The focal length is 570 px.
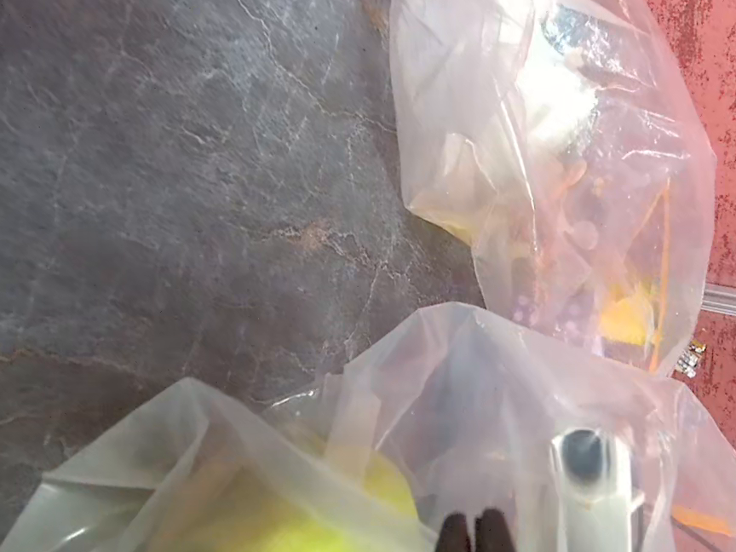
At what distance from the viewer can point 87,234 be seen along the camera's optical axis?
168 mm

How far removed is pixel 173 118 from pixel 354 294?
0.131 m

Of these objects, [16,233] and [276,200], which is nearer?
[16,233]

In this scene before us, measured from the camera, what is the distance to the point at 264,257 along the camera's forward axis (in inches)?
8.99

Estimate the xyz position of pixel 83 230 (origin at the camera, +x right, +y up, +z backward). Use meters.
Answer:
(-0.072, 0.012, -0.167)

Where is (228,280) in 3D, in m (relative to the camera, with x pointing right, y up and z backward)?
(-0.046, 0.000, -0.215)

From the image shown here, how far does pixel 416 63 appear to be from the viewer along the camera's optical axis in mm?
231

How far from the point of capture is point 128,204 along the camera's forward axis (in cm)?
17.6

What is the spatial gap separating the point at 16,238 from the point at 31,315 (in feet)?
0.061

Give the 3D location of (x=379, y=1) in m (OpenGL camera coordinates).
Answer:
(0.006, 0.119, -0.260)

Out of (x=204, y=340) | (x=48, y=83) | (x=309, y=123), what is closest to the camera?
(x=48, y=83)

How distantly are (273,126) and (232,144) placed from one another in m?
0.020

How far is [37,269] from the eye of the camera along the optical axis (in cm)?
15.9

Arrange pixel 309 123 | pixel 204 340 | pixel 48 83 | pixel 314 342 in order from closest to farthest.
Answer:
pixel 48 83
pixel 204 340
pixel 309 123
pixel 314 342

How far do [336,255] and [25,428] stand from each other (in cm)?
13.2

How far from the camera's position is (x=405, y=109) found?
256 millimetres

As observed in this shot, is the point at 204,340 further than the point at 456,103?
No

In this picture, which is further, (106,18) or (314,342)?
(314,342)

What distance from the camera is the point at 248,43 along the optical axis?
0.199 m

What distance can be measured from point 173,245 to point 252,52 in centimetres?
6.6

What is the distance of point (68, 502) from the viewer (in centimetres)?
17.9

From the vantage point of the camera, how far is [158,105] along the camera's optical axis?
0.176 metres
